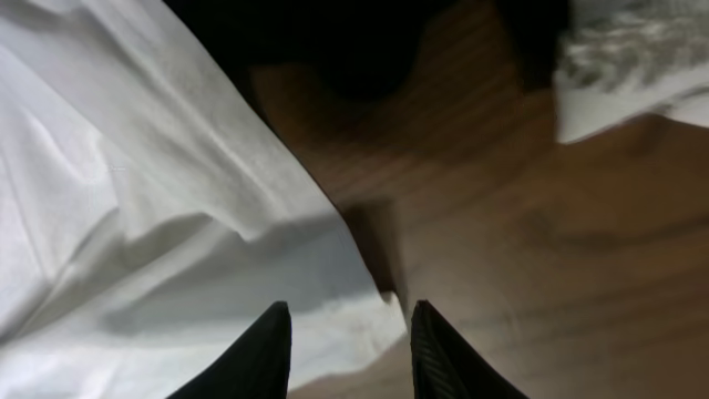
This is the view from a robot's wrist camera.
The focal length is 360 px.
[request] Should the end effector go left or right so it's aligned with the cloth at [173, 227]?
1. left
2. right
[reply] 1
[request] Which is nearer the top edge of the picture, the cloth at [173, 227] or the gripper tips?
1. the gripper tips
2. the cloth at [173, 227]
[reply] 2
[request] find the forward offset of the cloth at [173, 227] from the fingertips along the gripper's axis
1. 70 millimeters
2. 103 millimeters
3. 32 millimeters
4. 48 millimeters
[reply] 1
